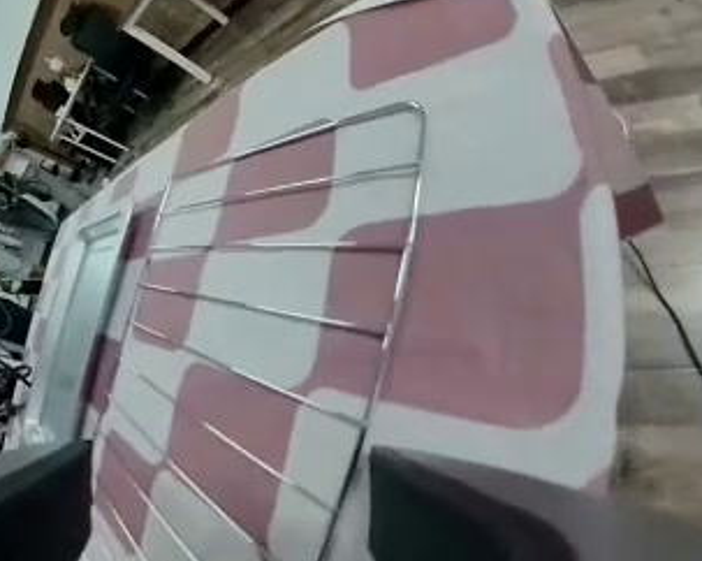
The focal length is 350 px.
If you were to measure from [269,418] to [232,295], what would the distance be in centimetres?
6.7

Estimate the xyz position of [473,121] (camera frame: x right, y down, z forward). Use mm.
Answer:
(47, -57, 127)

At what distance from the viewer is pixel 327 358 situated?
13.0cm

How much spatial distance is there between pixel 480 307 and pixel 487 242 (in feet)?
0.067

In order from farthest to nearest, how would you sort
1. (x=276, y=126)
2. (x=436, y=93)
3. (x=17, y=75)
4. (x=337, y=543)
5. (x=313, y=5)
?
(x=17, y=75) → (x=313, y=5) → (x=276, y=126) → (x=436, y=93) → (x=337, y=543)

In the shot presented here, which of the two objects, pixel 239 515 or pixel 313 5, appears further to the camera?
pixel 313 5

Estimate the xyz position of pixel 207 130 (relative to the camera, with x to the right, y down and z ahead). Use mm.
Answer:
(-107, -120, 245)

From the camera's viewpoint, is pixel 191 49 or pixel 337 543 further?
pixel 191 49

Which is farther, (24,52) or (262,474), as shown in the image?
(24,52)

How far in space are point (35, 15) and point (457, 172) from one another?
3639 millimetres

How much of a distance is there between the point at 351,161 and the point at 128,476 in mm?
227

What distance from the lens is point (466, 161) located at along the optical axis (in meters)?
0.124

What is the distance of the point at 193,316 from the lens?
184mm

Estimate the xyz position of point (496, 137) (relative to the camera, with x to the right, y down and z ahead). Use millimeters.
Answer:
(52, -48, 121)

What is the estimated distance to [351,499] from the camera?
10.7 cm

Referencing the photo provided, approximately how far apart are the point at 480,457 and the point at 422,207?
3.22 inches

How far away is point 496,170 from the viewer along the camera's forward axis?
0.386 ft

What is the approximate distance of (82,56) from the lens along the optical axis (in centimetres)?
220.5

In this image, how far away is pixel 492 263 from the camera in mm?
111

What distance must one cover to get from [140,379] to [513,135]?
240 mm

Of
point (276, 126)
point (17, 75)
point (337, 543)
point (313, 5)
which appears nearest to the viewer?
point (337, 543)

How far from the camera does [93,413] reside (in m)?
0.223

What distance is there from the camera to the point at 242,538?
0.120 m
